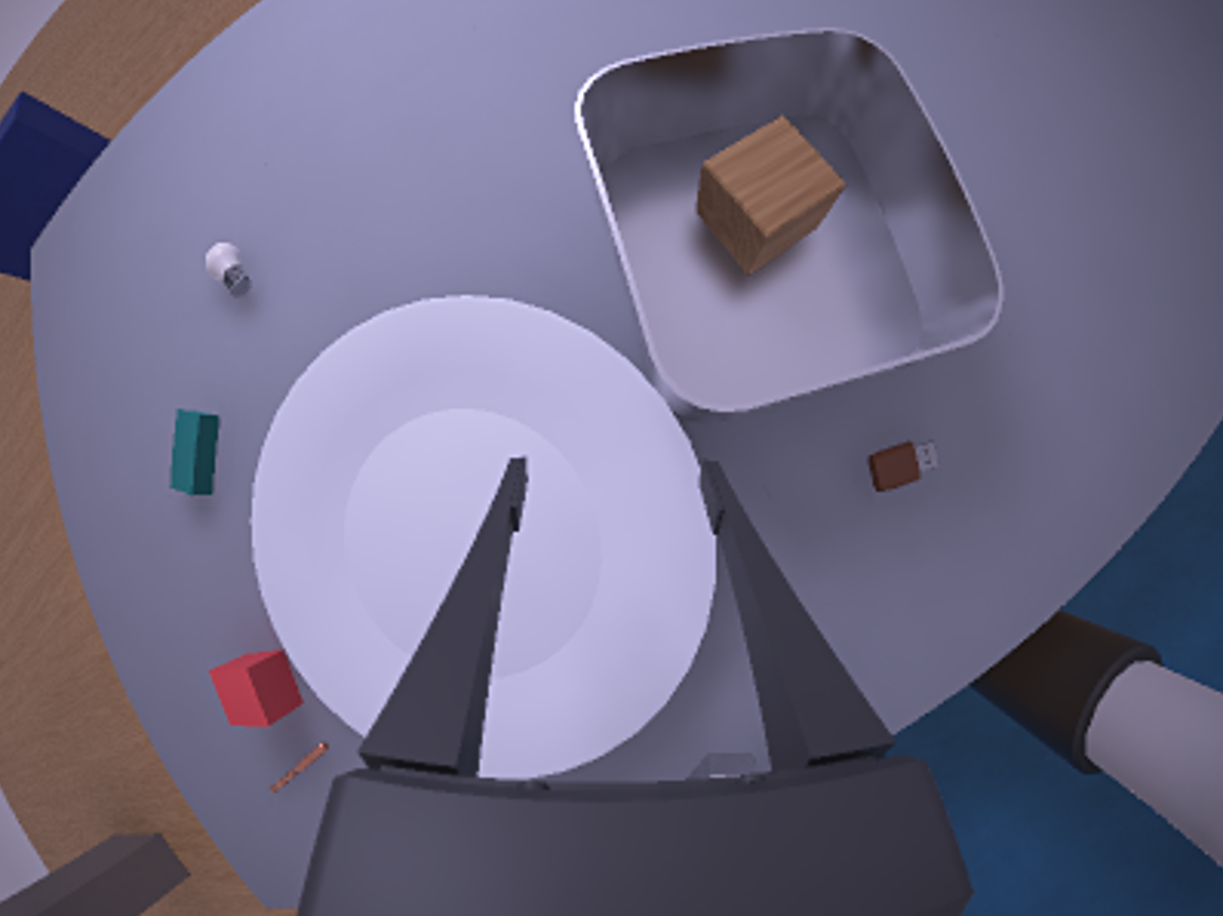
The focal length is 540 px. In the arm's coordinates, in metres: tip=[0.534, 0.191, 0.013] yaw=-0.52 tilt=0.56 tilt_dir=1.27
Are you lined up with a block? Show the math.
Block: pixel (766, 195)
Going straight down, the gripper lands at: (624, 465)
Error right in the image ≈ 0.056 m
Error up in the image ≈ 0.105 m
Image right, in the arm's axes = (cos(yaw), sin(yaw)) = (cos(-0.52), sin(-0.52)) = (0.868, -0.497)
Image up, in the arm's axes = (-sin(yaw), cos(yaw)) = (0.497, 0.868)
Move = error right · image right + error up · image up = 0.056 · (0.868, -0.497) + 0.105 · (0.497, 0.868) = (0.101, 0.063) m
Goal = tip + move = (0.534, 0.191) + (0.101, 0.063) = (0.635, 0.254) m
Length of the move = √(0.101² + 0.063²) = 0.119 m
Lined up (within 0.02 m)? 0.119 ≥ 0.02, so no
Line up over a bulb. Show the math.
Bulb: pixel (228, 268)
Going straight down, the gripper lands at: (624, 465)
Error right in the image ≈ -0.229 m
Error up in the image ≈ 0.104 m
Image right, in the arm's axes = (cos(yaw), sin(yaw)) = (cos(-0.52), sin(-0.52)) = (0.868, -0.497)
Image up, in the arm's axes = (-sin(yaw), cos(yaw)) = (0.497, 0.868)
Move = error right · image right + error up · image up = -0.229 · (0.868, -0.497) + 0.104 · (0.497, 0.868) = (-0.147, 0.204) m
Goal = tip + move = (0.534, 0.191) + (-0.147, 0.204) = (0.387, 0.395) m
Length of the move = √((-0.147)² + 0.204²) = 0.251 m
Lined up to begin with (within 0.02 m)? 0.251 ≥ 0.02, so no
